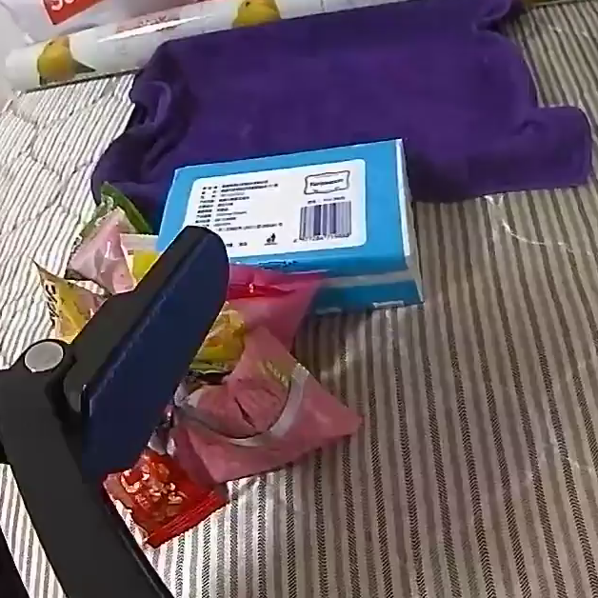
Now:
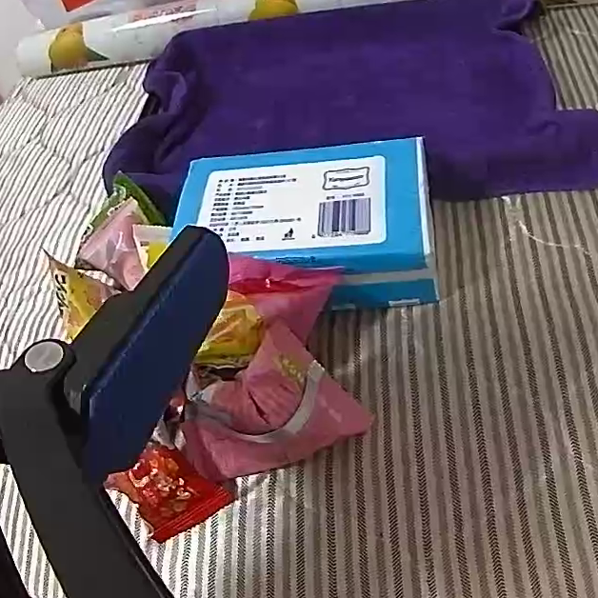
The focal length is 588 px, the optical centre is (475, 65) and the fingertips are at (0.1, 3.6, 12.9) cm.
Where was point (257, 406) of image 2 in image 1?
[242, 410]
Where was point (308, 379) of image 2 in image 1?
[293, 382]
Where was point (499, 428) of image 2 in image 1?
[485, 428]
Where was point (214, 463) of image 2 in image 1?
[205, 467]
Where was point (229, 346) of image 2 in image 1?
[215, 350]
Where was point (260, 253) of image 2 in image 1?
[243, 259]
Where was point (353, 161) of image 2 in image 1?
[333, 165]
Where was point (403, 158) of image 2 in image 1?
[383, 161]
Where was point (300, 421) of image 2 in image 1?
[286, 424]
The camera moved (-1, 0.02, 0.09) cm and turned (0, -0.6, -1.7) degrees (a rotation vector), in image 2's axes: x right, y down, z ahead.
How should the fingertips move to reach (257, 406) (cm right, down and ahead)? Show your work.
Same point in image 1: (242, 410)
Lens distortion: too large to triangulate
Depth: about 22.7 cm
Right of the camera: about -10.2 cm
Down from the camera: about 15.9 cm
From the fingertips = (right, down, depth) - fingertips = (-10.2, 15.9, 22.7) - (0.1, 3.6, 12.9) = (-10.3, 12.3, 9.8) cm
Between the fingers? no
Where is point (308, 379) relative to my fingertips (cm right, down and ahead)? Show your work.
Same point in image 1: (293, 382)
Lens distortion: too large to triangulate
Depth: about 24.6 cm
Right of the camera: about -8.0 cm
Down from the camera: about 15.1 cm
From the fingertips = (right, down, depth) - fingertips = (-8.0, 15.1, 24.6) - (0.1, 3.6, 12.9) = (-8.1, 11.5, 11.7) cm
Between the fingers? no
